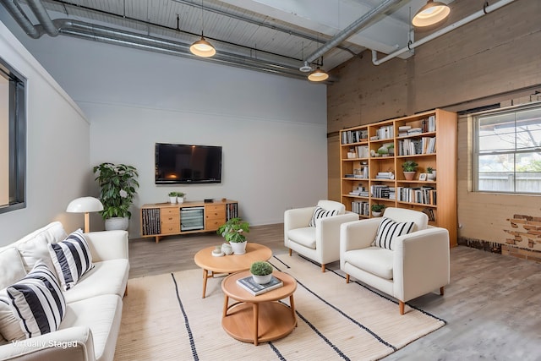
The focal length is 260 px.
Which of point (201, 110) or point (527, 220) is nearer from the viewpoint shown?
point (527, 220)

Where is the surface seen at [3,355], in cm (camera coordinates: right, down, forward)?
(-98, 65, 95)

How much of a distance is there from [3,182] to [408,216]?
378 centimetres

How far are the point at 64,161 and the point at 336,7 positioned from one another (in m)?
4.47

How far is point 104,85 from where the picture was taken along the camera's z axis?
4797 millimetres

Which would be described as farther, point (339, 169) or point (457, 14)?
point (339, 169)

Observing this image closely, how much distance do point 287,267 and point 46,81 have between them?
3.47 metres

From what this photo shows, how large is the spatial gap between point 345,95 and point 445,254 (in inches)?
191

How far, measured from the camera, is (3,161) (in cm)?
203

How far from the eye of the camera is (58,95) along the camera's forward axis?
3.10 m

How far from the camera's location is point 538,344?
1843 millimetres

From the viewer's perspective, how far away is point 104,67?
4785 millimetres

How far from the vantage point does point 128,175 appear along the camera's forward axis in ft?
15.4

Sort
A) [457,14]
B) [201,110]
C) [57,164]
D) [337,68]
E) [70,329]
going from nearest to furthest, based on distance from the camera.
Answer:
[70,329] → [57,164] → [457,14] → [201,110] → [337,68]

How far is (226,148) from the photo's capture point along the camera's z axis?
19.0 ft

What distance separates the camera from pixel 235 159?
19.4 feet

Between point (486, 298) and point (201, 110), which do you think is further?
point (201, 110)

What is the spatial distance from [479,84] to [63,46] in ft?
22.5

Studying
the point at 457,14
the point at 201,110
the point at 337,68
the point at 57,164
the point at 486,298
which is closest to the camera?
the point at 486,298

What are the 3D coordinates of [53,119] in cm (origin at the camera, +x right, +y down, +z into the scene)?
(-249, -70, 295)

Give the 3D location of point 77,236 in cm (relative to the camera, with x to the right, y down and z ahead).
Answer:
(-175, 50, 232)

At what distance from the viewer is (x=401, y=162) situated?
4785mm

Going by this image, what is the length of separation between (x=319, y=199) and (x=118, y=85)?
5.23 metres
